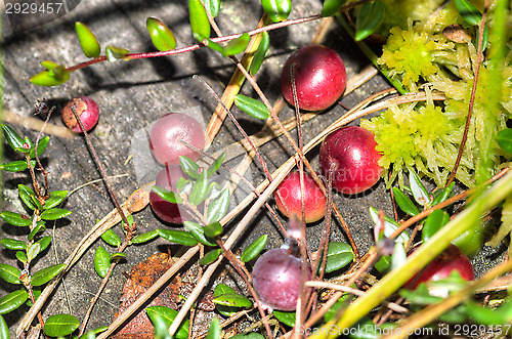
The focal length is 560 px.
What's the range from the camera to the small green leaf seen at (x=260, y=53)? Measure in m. 0.108 m.
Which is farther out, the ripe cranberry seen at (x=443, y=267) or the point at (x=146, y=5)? The point at (x=146, y=5).
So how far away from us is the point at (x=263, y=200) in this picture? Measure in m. 0.113 m.
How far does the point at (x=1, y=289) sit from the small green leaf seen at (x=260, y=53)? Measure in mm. 74 mm.
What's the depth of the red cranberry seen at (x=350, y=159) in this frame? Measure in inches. 4.5 in.
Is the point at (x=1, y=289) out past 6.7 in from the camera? No.
